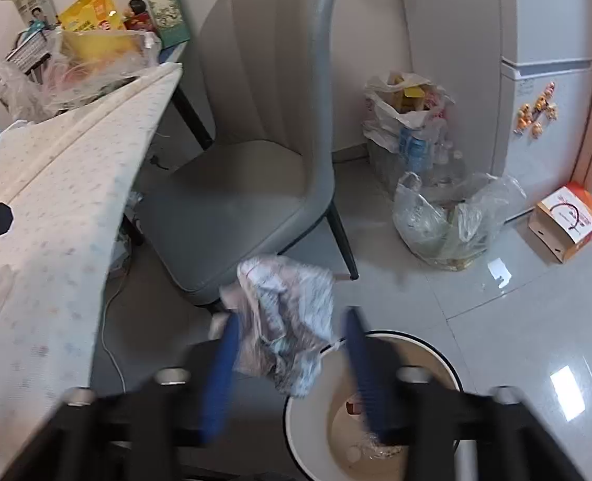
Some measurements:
Does the spot at pixel (316, 189) or the spot at pixel (121, 152) sit farther from the camera? spot at pixel (316, 189)
Could you figure out which of the spot at pixel (492, 364) and the spot at pixel (53, 400) is farther away? spot at pixel (492, 364)
From the viewpoint of this shot, is the spot at pixel (45, 323) under 9.9 centimetres away? Answer yes or no. No.
please estimate depth for the spot at pixel (70, 185)
Answer in centimetres. 29.6
Can you tell how far the spot at pixel (344, 34) is from the camera in centimetres? 94.0
